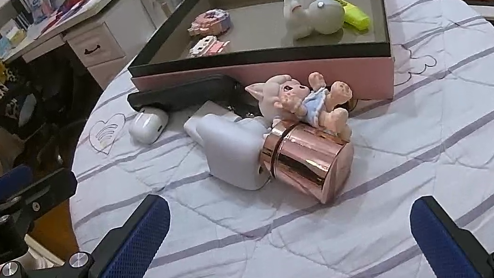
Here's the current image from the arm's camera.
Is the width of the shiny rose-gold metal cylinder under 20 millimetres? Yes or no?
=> No.
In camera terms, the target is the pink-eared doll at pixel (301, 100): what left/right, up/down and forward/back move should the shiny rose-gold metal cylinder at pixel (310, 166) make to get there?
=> Left by 5 millimetres, up by 43 millimetres, forward by 24 millimetres.
